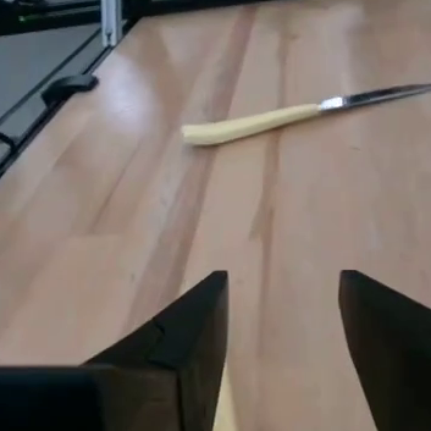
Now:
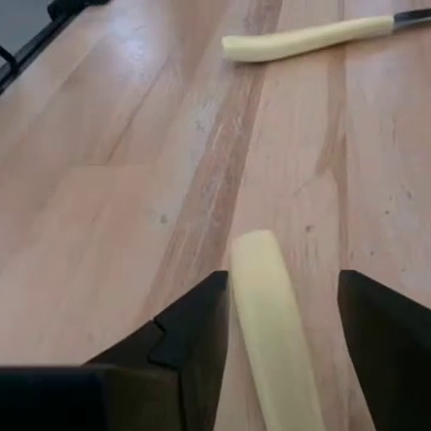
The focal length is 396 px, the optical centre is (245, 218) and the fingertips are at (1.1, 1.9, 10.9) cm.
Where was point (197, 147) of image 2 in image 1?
[160, 218]
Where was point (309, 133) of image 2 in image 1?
[246, 204]
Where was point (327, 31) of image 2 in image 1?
[268, 117]
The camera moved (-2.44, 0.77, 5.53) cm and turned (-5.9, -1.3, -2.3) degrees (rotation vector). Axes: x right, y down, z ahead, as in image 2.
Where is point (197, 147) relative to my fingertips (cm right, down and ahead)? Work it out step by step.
Same point in image 1: (160, 218)
Lens distortion: small
Without the rotation = (160, 218) rotated by (5.9, 1.3, 2.3) degrees = (170, 174)
Parallax in x = 170 − 197 = -27 px
Pixels from centre = 170 − 245 = -75 px
Depth = (focal length × move right − pixels from centre × move ahead) / parallax = (396 × (-2.44) − (-75) × 5.53) / (-27) = (-966.24 − (-414.75)) / (-27) = -551.49 / (-27) = 20.4 cm
Right of the camera = (x − centre x) × depth / focal length = (197 − 245) × 20.4 / 396 = -2.5 cm
Down from the camera = (y − centre y) × depth / focal length = (147 − 218) × 20.4 / 396 = -3.7 cm
From the fingertips = (right, down, depth) − fingertips = (-2.5, -3.7, 20.4) − (1.1, 1.9, 10.9) = (-3.6, -5.6, 9.5) cm
Between the fingers? no
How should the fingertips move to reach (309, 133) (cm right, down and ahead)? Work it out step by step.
Same point in image 1: (246, 204)
Lens distortion: small
Without the rotation = (246, 204) rotated by (5.9, 1.3, 2.3) degrees = (256, 163)
Parallax in x = 256 − 309 = -53 px
Pixels from centre = 256 − 245 = 11 px
Depth = (focal length × move right − pixels from centre × move ahead) / parallax = (396 × (-2.44) − 11 × 5.53) / (-53) = (-966.24 − 60.83) / (-53) = -1027.07 / (-53) = 19.4 cm
Right of the camera = (x − centre x) × depth / focal length = (309 − 245) × 19.4 / 396 = 3.1 cm
Down from the camera = (y − centre y) × depth / focal length = (133 − 218) × 19.4 / 396 = -4.2 cm
From the fingertips = (right, down, depth) − fingertips = (3.1, -4.2, 19.4) − (1.1, 1.9, 10.9) = (2.0, -6.1, 8.5) cm
Between the fingers? no
